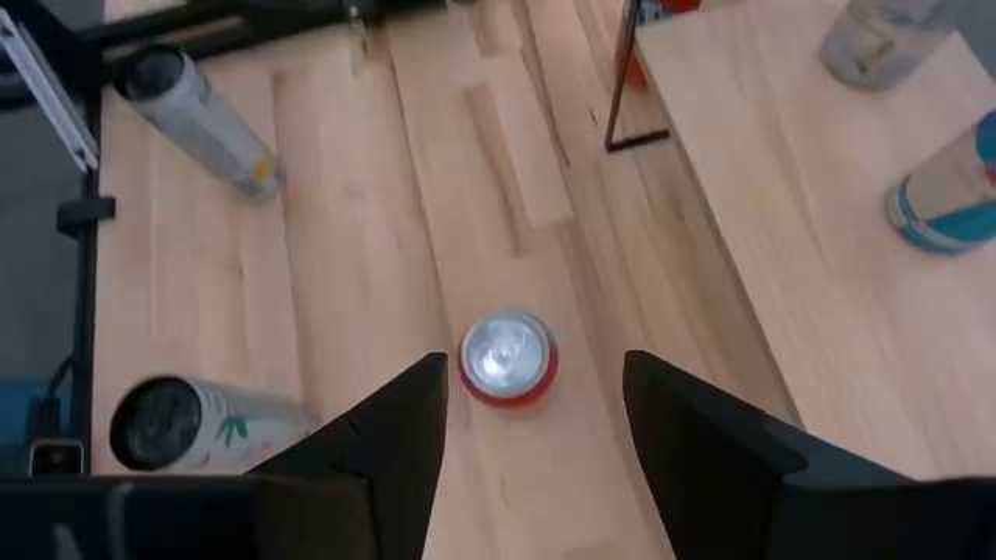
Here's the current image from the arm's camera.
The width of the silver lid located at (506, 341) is 2.1 inches.
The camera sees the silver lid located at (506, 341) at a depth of 12.4 inches.
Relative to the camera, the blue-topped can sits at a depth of 10.1 inches.
